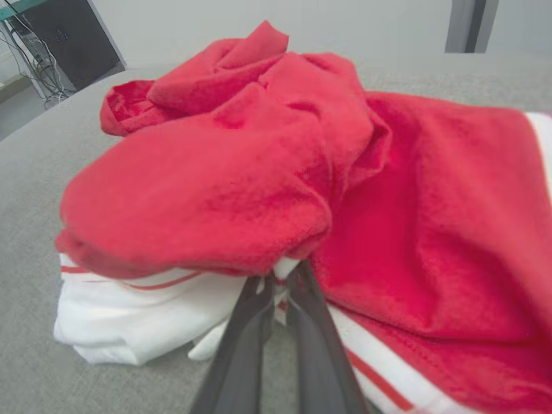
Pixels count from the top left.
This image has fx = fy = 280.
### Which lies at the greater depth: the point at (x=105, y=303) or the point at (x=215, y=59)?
point at (x=215, y=59)

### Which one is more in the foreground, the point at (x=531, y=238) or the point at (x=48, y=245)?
point at (x=531, y=238)

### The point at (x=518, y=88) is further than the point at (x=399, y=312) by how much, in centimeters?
10.2

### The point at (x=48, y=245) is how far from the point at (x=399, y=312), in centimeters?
21.5

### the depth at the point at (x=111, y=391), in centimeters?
11.0

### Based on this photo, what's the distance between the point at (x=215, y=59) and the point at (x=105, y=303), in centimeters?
15.2

